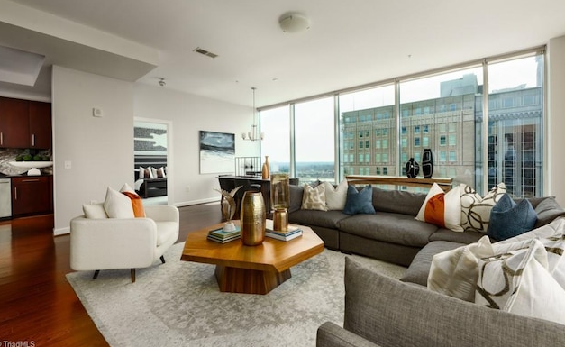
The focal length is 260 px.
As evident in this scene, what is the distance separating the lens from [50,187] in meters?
5.76

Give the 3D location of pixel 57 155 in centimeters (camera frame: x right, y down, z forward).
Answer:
(-341, -27, 400)

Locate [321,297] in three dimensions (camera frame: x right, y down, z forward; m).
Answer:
(0.31, 1.00, 2.11)

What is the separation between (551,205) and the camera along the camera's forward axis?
2085mm

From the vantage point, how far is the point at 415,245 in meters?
2.54

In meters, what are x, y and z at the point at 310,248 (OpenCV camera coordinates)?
(0.23, 0.61, 2.17)

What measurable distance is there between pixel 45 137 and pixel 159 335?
20.7 ft

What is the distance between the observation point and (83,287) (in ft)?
7.71

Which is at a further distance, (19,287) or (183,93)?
(183,93)

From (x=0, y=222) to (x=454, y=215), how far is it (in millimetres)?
7498

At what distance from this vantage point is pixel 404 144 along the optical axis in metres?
5.39

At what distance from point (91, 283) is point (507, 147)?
19.5 feet

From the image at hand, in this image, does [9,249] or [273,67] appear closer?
[9,249]

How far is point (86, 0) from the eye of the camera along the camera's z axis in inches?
109

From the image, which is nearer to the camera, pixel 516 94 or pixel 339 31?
pixel 339 31

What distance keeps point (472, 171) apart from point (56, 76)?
6966 millimetres

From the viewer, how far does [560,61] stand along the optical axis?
143 inches

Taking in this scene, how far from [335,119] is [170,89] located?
4020mm

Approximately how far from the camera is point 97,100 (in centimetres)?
438

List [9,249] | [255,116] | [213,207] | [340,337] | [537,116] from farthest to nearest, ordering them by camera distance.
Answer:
[255,116] > [213,207] > [537,116] > [9,249] > [340,337]

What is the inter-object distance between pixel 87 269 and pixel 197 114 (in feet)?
16.8

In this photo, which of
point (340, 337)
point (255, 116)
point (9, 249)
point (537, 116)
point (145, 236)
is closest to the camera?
point (340, 337)

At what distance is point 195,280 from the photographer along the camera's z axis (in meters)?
2.45
